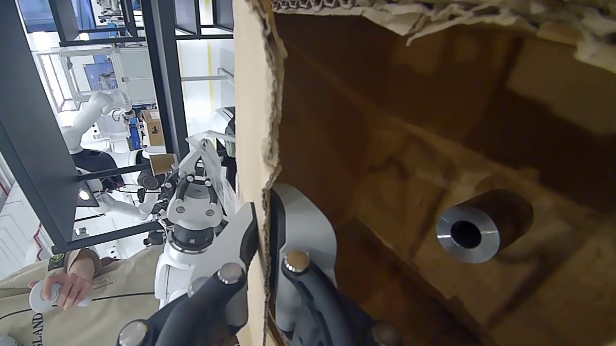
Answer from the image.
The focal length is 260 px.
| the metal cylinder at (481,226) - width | 0.04 m |
